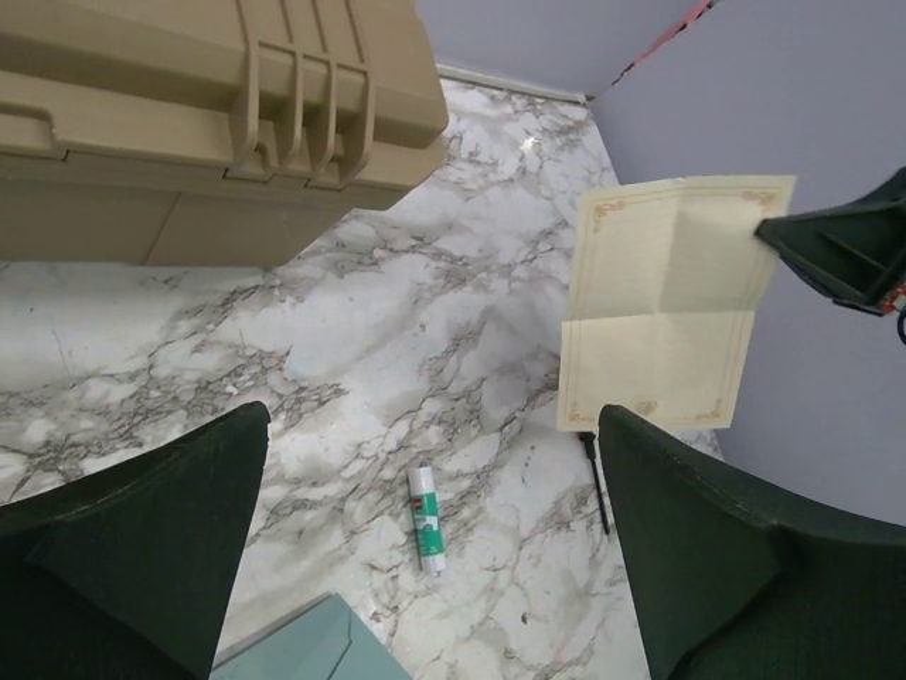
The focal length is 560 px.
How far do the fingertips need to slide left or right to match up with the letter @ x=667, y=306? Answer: Approximately 6.2 inches right.
